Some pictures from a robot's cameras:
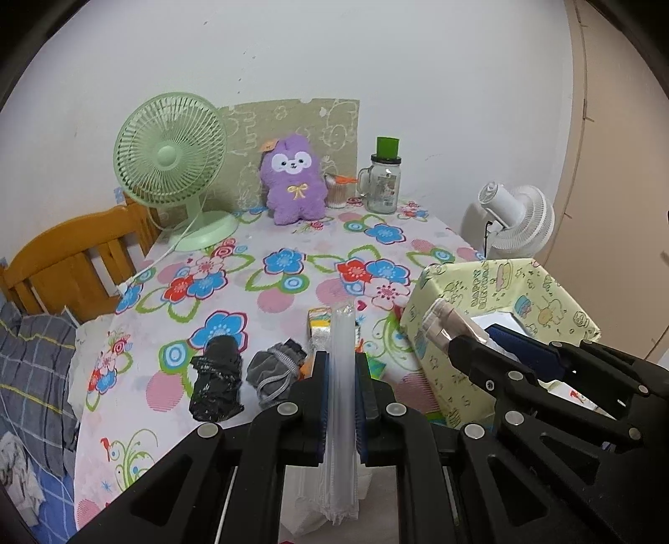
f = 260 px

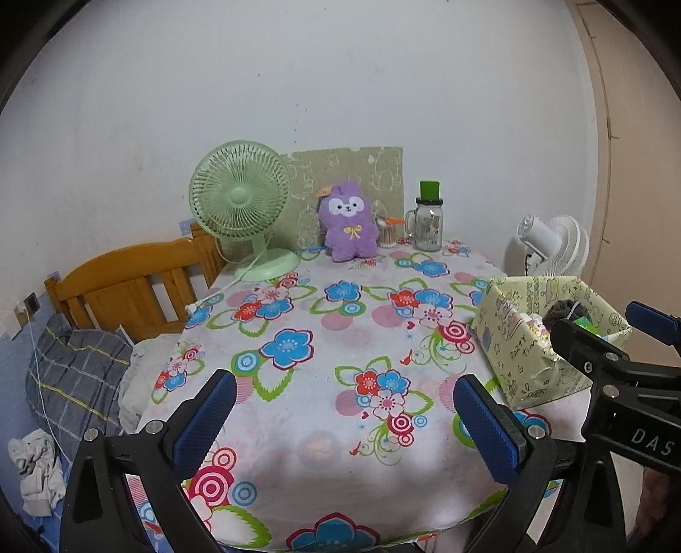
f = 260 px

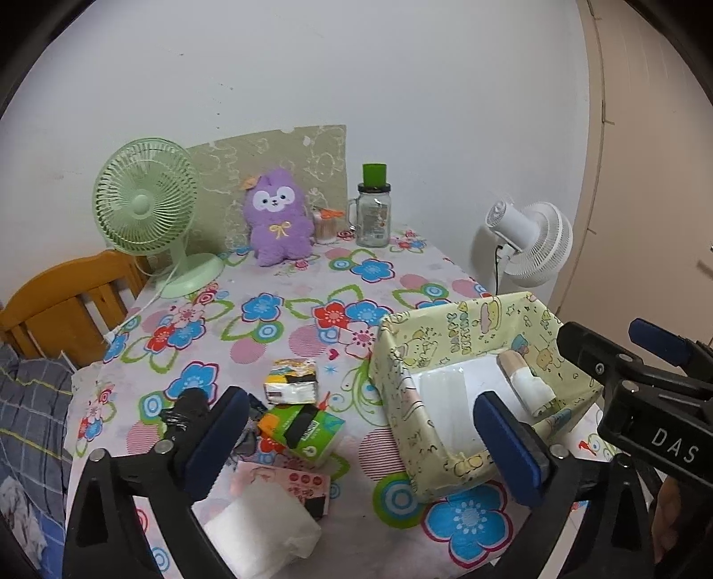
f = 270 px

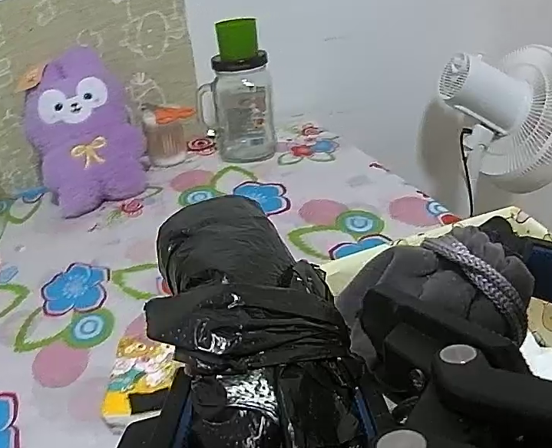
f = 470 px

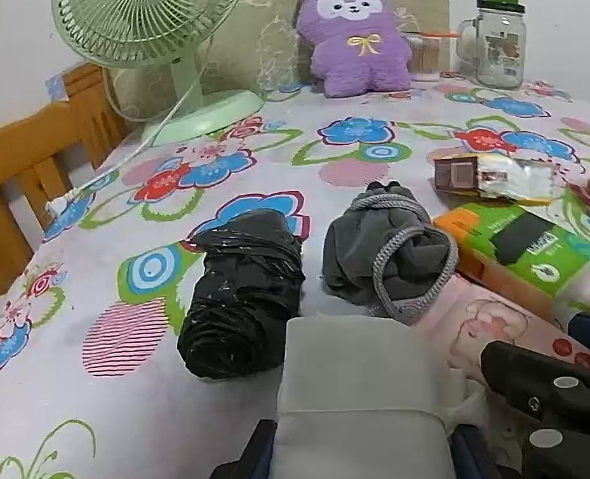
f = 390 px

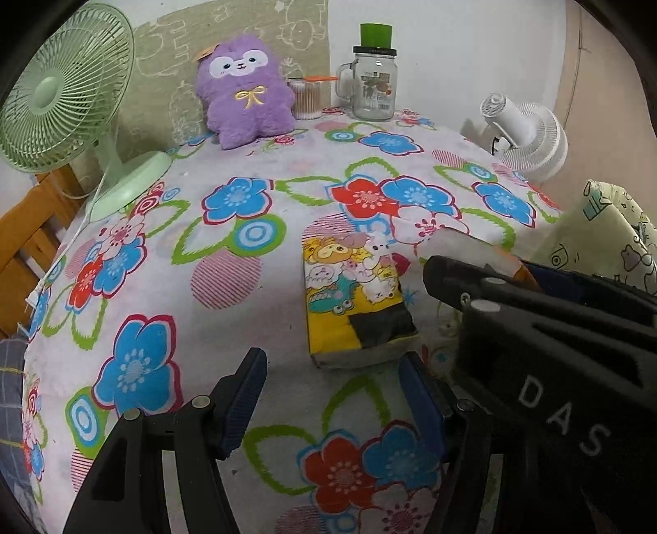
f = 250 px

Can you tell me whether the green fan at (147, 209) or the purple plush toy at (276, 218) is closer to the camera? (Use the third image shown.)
green fan
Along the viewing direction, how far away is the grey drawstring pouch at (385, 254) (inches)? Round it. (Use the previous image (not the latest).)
6
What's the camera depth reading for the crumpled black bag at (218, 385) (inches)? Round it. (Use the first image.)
9
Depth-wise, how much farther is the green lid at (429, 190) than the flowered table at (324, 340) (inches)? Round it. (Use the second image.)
8
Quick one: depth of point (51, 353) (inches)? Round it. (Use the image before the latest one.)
8
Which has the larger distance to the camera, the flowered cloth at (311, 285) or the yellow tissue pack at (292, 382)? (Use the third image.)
flowered cloth
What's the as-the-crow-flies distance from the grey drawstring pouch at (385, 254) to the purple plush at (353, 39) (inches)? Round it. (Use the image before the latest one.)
17
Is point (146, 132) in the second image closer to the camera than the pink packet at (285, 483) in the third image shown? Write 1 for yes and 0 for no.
0
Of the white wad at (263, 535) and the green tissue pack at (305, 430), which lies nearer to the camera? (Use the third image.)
white wad
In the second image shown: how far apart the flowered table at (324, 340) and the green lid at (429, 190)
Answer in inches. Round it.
18
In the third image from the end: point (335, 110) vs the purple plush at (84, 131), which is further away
point (335, 110)
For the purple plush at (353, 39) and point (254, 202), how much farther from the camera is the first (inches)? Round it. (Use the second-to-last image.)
7
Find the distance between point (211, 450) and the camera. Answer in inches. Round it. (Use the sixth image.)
2
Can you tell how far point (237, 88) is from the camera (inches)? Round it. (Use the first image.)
17
